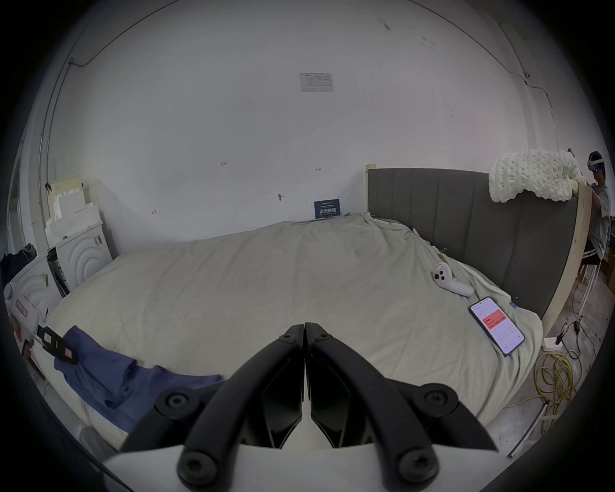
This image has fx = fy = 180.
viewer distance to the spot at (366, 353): 287 mm.
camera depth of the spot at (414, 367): 235 mm.
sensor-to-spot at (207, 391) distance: 50 mm.
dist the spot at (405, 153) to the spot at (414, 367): 1419 mm.
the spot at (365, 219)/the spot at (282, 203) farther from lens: The spot at (282, 203).
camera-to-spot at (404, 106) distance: 1007 mm.
